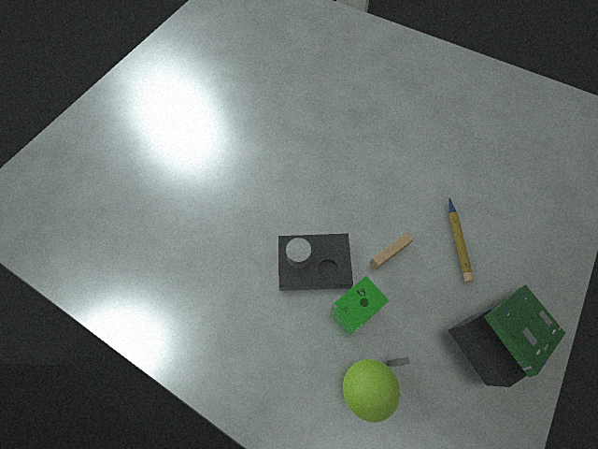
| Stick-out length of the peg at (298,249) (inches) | 1.3 in |
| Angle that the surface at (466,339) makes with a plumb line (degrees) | 0 deg |
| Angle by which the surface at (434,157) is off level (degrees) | 0 deg |
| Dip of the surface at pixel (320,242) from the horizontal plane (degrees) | 0 deg |
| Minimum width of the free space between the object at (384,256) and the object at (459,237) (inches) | 2.8 in |
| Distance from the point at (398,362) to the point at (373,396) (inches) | 2.0 in |
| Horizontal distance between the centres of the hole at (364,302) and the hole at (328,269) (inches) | 2.7 in |
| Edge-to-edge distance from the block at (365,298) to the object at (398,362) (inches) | 2.2 in |
